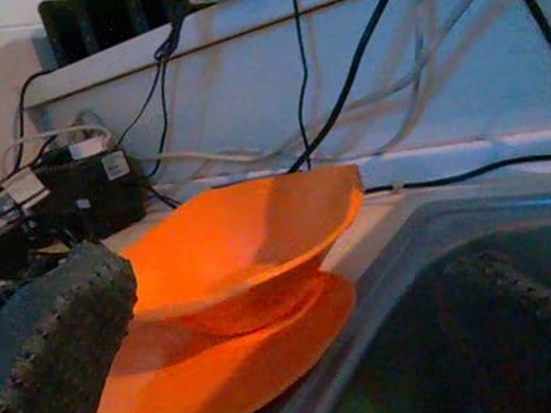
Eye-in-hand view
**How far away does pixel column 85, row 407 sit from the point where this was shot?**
7.4 centimetres or so.

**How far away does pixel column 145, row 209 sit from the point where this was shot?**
73.5 centimetres or so.

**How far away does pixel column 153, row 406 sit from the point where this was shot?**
27.7 centimetres or so.

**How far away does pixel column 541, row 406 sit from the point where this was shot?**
7.3 centimetres or so.

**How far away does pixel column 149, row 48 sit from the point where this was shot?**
64.4 centimetres or so.

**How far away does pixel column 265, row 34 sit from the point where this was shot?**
56.0 centimetres or so.

